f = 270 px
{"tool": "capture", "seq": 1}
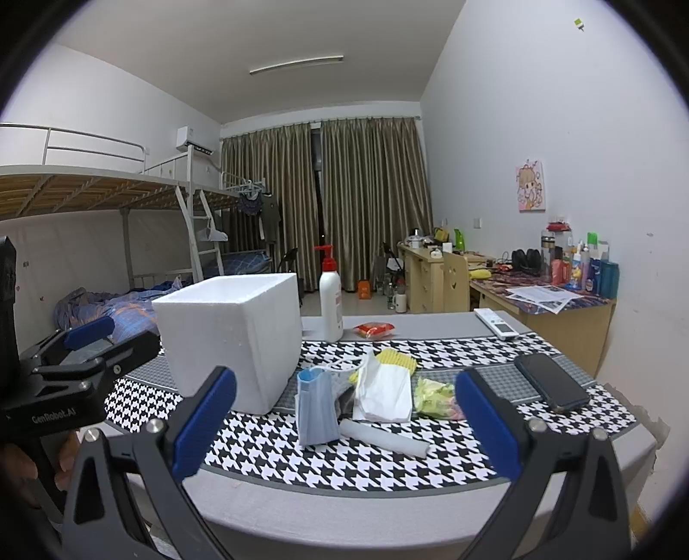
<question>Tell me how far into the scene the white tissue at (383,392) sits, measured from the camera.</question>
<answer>0.340 metres.</answer>
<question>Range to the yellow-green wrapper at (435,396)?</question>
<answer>0.301 metres.</answer>
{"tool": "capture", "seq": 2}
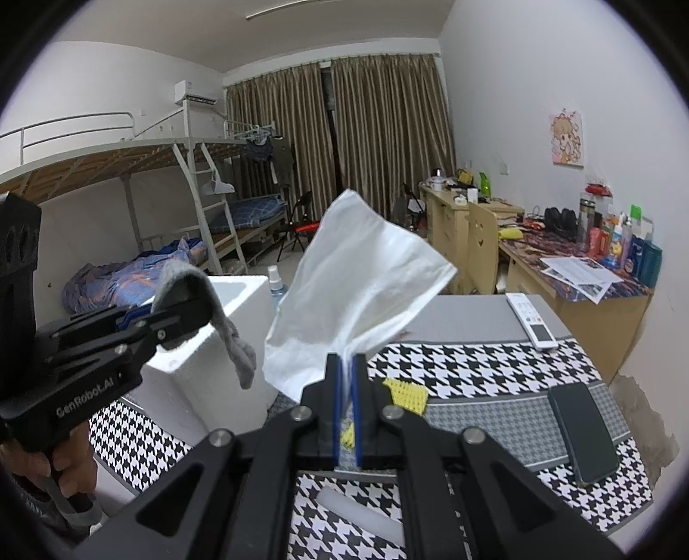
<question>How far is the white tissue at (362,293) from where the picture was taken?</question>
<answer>0.129 metres.</answer>
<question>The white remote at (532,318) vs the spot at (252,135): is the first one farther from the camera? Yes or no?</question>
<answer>No.</answer>
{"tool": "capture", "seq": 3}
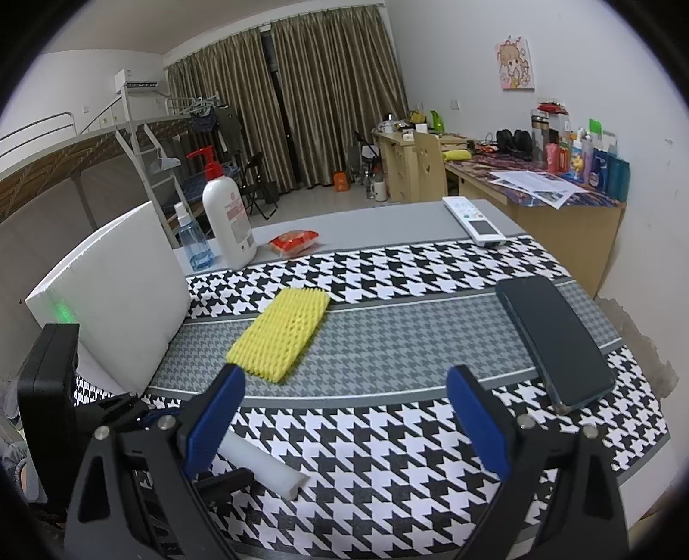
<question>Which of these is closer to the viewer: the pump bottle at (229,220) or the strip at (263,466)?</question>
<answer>The strip.</answer>
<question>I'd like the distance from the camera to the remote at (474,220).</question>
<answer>0.366 metres.</answer>
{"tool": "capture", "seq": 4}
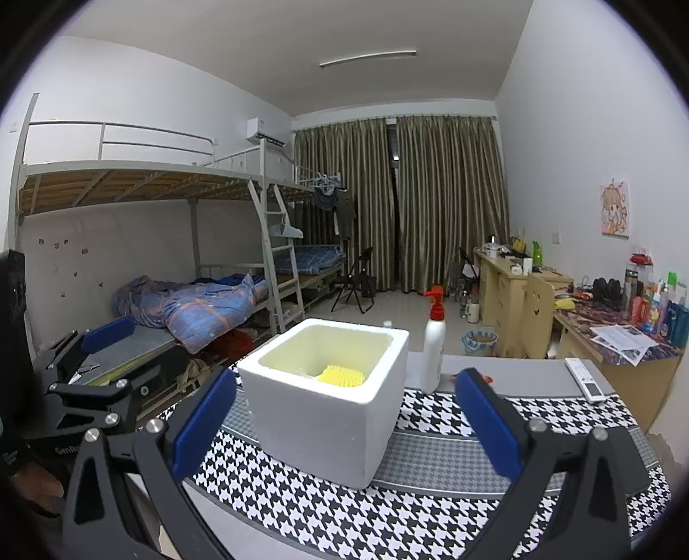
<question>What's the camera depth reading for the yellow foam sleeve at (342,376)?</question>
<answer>0.383 metres.</answer>
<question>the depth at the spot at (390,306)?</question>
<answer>3.393 metres.</answer>
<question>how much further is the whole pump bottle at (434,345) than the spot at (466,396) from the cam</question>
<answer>0.347 metres.</answer>
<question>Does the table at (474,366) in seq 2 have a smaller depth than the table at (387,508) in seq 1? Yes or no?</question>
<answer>No.</answer>
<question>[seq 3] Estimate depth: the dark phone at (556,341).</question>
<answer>0.176 metres.</answer>
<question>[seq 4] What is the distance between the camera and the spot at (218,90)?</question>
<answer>2.286 metres.</answer>
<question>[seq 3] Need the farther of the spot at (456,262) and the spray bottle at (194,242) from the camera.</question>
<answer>The spray bottle at (194,242).</answer>
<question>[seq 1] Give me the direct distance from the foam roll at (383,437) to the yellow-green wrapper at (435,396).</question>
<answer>0.084 metres.</answer>
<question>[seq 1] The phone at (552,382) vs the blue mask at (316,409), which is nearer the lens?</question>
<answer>The blue mask.</answer>
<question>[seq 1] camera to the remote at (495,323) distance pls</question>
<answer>0.542 metres.</answer>
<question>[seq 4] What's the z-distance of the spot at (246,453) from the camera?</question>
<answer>0.328 metres.</answer>
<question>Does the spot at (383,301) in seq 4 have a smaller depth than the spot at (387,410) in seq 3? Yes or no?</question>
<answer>No.</answer>
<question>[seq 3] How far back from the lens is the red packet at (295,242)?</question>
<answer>0.382 metres.</answer>
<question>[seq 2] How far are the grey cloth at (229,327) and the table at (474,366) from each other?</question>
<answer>0.343 metres.</answer>
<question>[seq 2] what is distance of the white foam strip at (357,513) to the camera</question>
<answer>0.185 metres.</answer>
